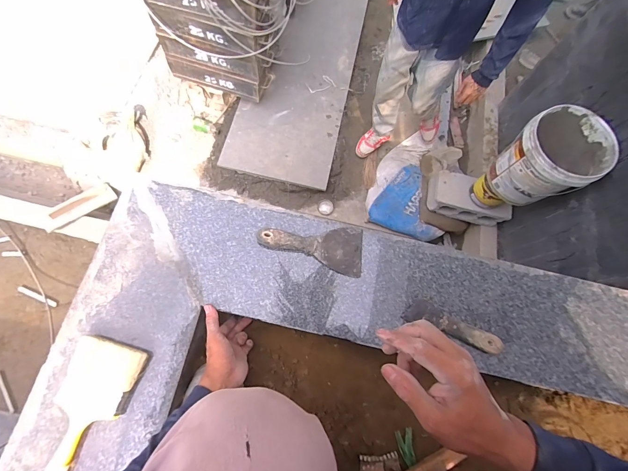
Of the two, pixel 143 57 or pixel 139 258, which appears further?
pixel 143 57

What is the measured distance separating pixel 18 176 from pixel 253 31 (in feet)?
5.622

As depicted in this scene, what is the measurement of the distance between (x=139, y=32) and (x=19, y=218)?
4.718 ft

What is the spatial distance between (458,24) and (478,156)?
114.8 centimetres

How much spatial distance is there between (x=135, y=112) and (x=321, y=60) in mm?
1197

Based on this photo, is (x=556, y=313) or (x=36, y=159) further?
(x=36, y=159)

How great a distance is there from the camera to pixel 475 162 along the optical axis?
2011 mm

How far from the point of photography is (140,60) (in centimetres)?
190.1

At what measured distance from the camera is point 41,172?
1.862 m

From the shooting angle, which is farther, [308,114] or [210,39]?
[308,114]

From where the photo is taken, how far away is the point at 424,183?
5.892 ft

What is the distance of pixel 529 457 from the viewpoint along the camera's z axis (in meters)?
0.274

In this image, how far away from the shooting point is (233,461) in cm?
18.7

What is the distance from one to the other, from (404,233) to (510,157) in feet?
2.007

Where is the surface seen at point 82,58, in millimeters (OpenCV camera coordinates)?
(-1491, -1138, 1893)

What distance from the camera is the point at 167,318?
0.522 m

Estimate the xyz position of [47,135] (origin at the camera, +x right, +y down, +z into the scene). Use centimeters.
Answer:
(-148.9, -56.0, 165.6)

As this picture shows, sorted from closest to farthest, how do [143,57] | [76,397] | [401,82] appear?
[76,397] < [401,82] < [143,57]

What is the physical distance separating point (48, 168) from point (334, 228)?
7.229 ft

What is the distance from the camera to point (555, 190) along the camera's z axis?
1.204m

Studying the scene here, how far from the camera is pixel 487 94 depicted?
211.0cm

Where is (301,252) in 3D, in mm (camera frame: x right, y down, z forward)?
(-24, 31, 574)

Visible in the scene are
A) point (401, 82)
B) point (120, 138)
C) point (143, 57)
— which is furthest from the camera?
point (143, 57)
